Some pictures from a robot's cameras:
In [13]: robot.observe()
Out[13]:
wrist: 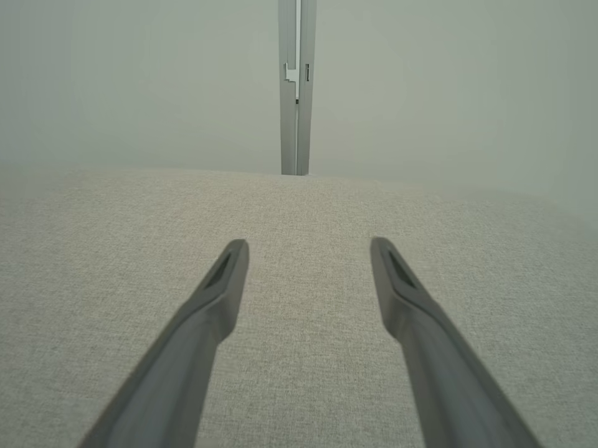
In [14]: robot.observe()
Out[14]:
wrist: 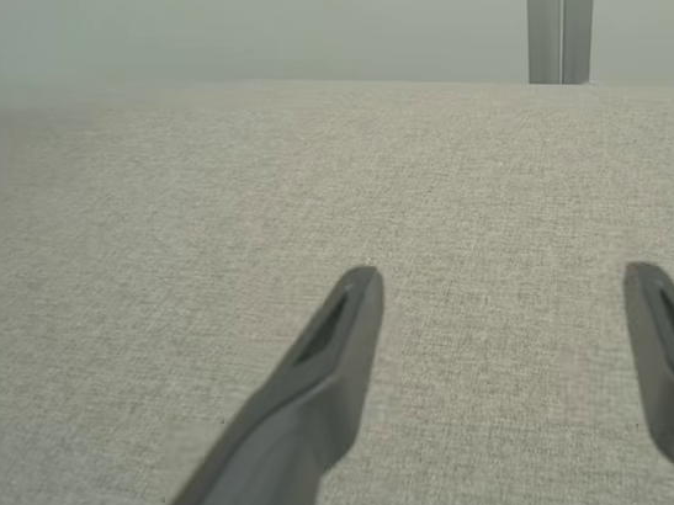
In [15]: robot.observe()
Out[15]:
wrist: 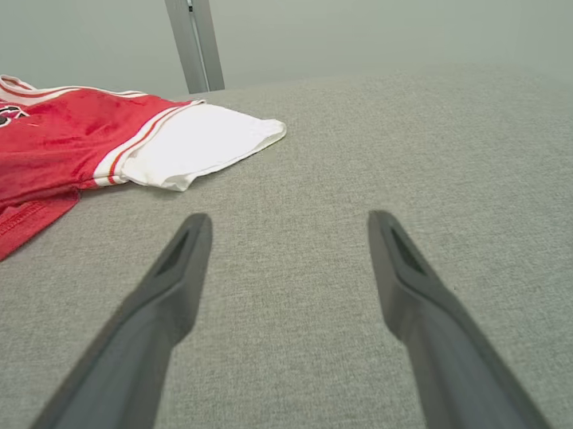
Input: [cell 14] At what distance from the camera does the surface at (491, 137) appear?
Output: Around 12.6 inches.
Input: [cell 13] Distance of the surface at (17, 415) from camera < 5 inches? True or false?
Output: false
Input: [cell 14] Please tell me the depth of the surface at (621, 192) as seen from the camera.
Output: Depth: 10.0 inches.
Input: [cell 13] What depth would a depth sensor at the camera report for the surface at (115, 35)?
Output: Somewhere near 24.6 inches.
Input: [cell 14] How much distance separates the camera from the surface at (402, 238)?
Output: It's about 10.3 inches away.
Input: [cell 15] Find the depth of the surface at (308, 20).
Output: It's about 26.0 inches away.
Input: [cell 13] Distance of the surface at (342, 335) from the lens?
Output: It's about 8.9 inches away.
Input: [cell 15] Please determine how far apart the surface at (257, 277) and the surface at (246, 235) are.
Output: I get 1.3 inches.
